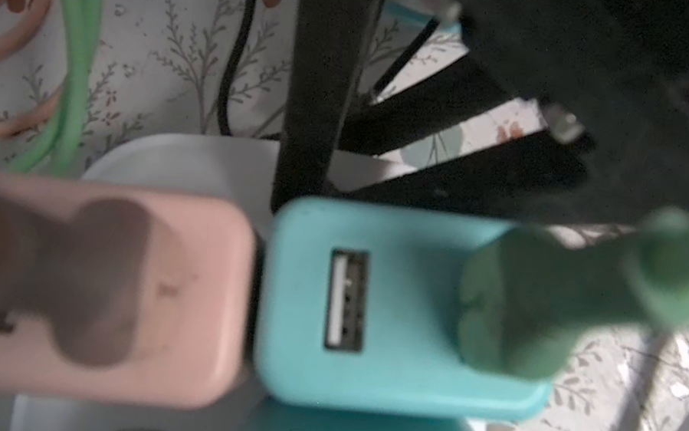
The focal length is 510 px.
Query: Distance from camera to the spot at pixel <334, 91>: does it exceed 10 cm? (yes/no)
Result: No.
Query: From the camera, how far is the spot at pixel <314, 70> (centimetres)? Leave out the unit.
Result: 7.6
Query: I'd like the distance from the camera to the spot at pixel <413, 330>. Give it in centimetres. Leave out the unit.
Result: 6.7
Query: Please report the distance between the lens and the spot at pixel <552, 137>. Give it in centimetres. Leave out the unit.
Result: 8.3
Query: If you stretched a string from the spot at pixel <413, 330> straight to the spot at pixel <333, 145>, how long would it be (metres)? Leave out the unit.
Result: 0.035
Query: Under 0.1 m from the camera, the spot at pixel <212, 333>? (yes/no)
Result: Yes.
